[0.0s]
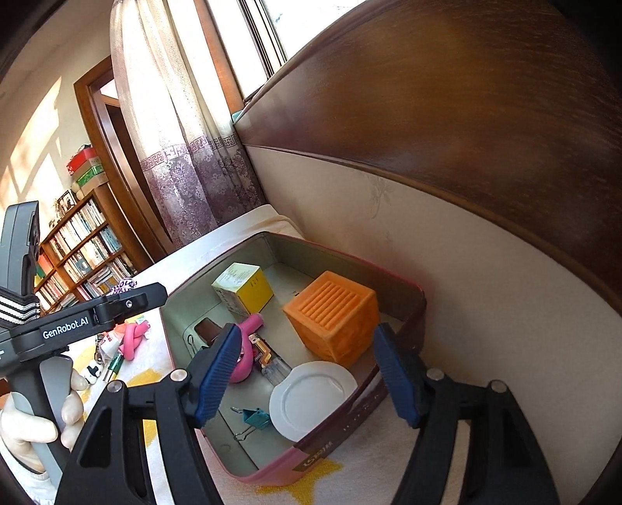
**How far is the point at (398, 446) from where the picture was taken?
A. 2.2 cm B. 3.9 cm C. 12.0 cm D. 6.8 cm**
C.

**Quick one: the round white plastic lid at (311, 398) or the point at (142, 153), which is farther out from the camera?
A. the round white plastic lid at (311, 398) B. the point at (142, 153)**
B.

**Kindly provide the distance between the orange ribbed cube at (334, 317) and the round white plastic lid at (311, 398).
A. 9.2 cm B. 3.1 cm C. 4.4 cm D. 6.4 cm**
D.

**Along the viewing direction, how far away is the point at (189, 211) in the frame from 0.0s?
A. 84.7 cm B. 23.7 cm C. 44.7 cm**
A.

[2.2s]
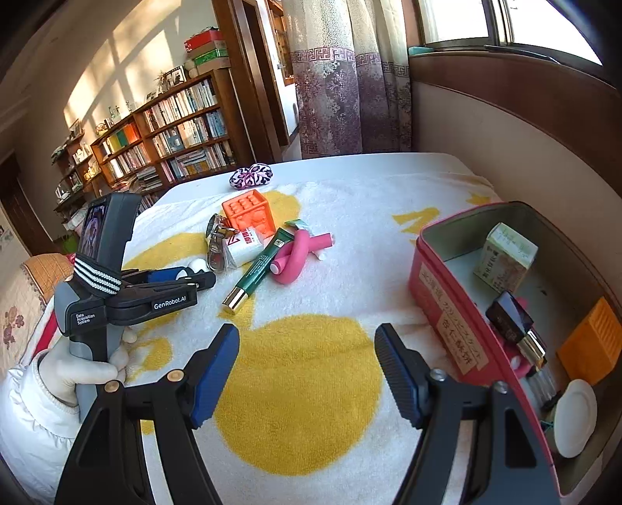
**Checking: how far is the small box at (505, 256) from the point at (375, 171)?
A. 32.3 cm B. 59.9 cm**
A.

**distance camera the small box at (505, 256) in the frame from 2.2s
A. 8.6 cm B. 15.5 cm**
B.

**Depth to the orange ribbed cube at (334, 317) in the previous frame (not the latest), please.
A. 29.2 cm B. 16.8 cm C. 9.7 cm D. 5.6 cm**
B.

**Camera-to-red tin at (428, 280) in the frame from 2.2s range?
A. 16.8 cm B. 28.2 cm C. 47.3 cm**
A.

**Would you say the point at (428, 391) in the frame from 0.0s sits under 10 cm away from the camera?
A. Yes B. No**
A.

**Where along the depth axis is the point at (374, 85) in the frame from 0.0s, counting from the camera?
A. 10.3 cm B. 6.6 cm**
A.

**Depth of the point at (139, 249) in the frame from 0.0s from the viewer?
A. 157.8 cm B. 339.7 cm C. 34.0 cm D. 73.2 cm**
A.

